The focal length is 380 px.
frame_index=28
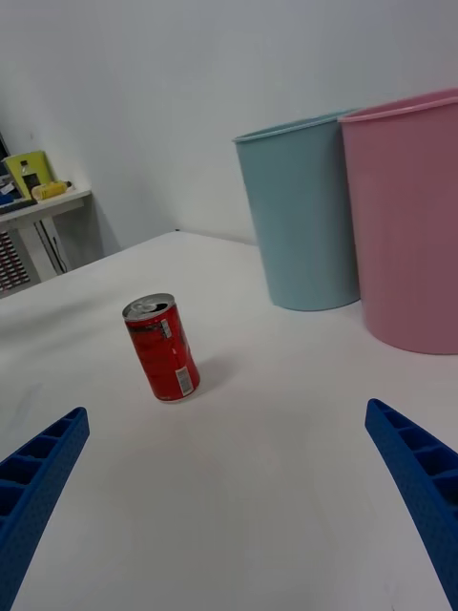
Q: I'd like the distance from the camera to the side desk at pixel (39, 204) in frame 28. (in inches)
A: 62.3
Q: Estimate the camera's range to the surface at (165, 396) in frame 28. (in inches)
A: 15.0
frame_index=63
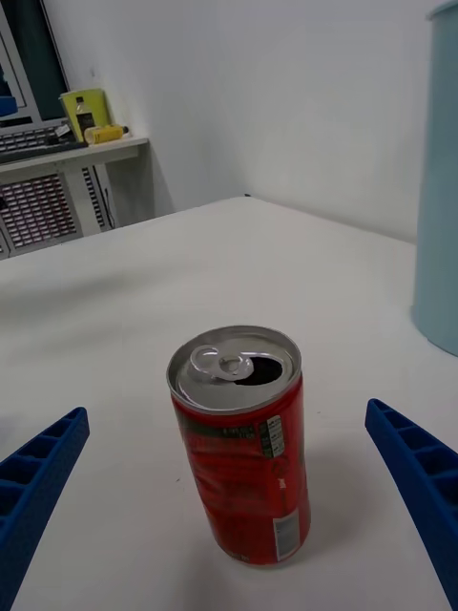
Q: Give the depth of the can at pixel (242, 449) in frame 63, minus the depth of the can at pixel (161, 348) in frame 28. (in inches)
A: -8.7
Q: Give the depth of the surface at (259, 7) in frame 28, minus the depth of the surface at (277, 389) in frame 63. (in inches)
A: 16.3
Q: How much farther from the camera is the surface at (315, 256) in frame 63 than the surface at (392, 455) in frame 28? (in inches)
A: 14.2
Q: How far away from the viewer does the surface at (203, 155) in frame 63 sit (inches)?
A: 40.4
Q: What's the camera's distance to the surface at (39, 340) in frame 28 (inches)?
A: 24.1
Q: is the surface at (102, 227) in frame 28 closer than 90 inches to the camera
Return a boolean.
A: true
